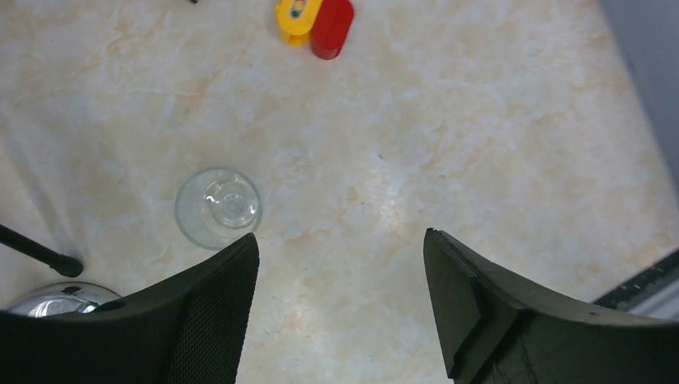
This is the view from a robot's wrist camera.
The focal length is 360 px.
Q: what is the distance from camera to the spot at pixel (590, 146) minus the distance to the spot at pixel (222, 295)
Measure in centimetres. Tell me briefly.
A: About 37.5 centimetres further away.
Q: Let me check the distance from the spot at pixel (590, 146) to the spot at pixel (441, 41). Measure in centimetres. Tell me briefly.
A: Straight line: 25.1 centimetres.
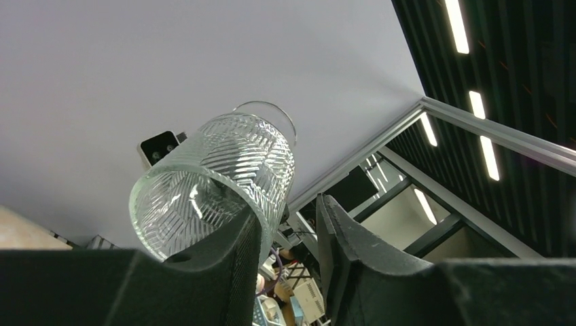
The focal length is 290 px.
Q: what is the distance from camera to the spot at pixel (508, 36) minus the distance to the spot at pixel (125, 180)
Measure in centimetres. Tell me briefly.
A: About 109.5 centimetres further away.
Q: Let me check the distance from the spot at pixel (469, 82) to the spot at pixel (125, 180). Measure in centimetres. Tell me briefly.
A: Straight line: 259.7 centimetres.
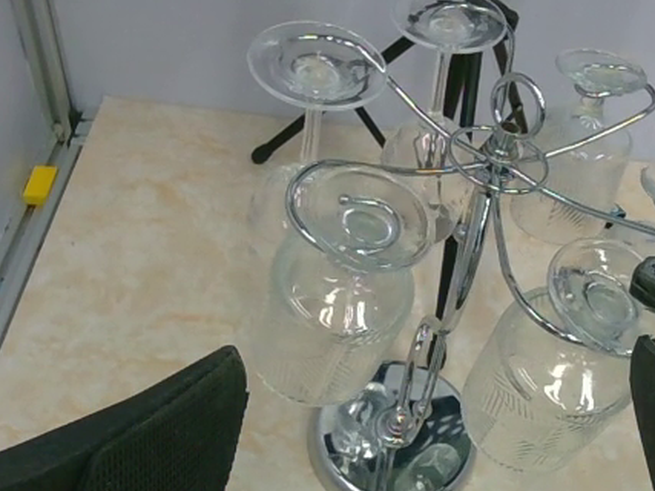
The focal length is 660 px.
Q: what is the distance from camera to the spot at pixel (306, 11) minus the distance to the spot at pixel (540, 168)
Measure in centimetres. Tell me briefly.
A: About 43.6 centimetres further away.
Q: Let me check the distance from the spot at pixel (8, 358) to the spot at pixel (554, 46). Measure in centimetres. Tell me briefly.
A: Straight line: 66.8 centimetres.
